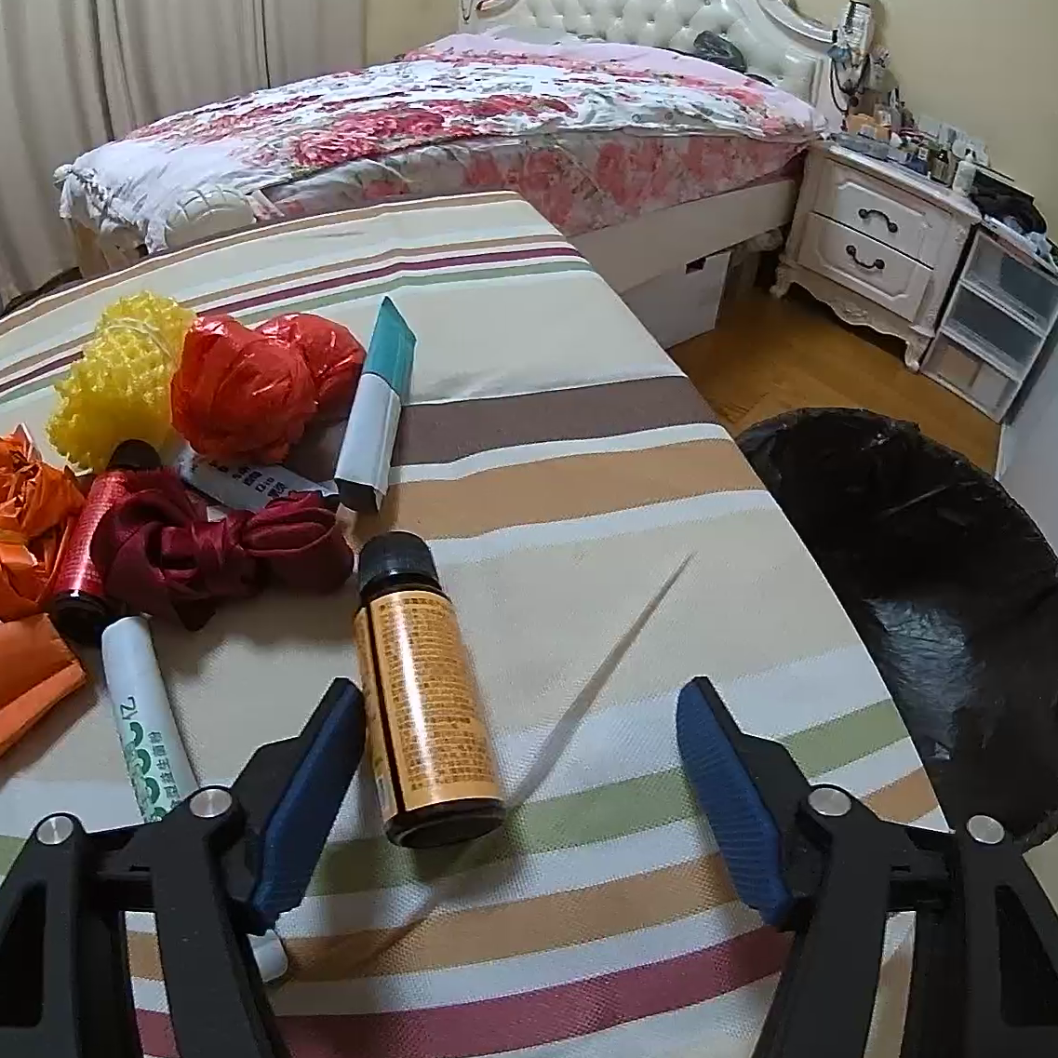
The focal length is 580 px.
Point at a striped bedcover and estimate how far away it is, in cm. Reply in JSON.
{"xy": [614, 522], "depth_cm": 16.2}
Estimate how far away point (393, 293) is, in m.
0.249
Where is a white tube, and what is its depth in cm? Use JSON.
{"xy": [145, 716], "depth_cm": 10.8}
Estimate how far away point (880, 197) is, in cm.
115.3
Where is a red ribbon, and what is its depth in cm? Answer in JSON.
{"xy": [223, 550], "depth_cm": 12.9}
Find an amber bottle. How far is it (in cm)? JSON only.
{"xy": [422, 689], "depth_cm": 10.4}
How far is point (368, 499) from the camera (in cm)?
15.6
